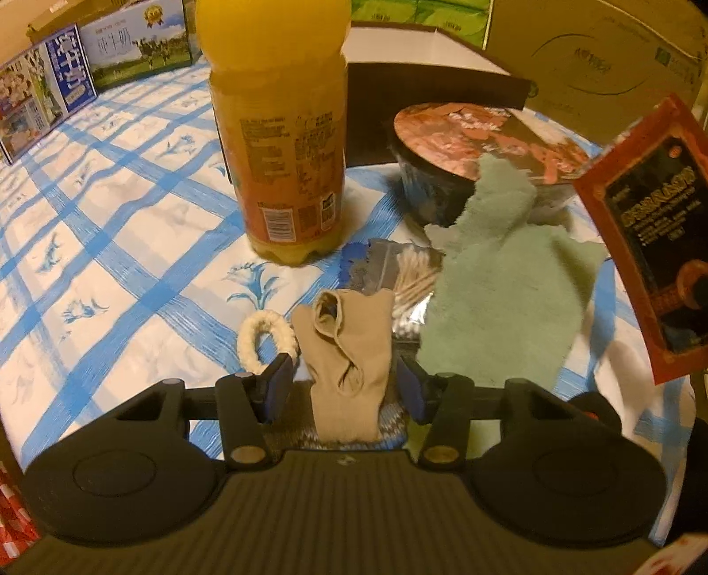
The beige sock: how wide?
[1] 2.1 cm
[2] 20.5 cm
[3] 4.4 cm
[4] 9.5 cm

[3] 4.4 cm

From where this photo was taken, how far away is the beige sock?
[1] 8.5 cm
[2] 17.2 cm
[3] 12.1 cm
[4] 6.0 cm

[2] 17.2 cm

